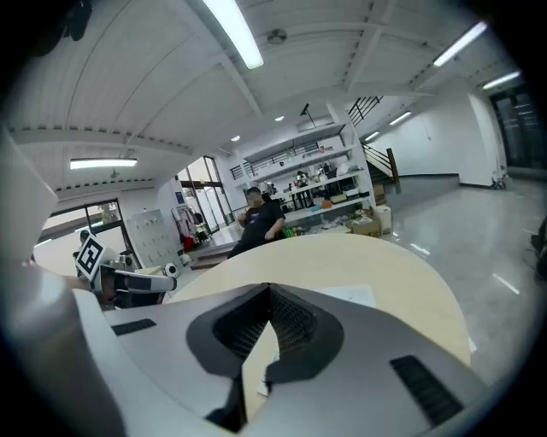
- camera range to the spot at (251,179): 7 ft
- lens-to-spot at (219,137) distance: 8 ft
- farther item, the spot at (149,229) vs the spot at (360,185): the spot at (149,229)
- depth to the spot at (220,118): 7 ft
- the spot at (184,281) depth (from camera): 8 ft
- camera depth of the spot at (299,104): 7 ft
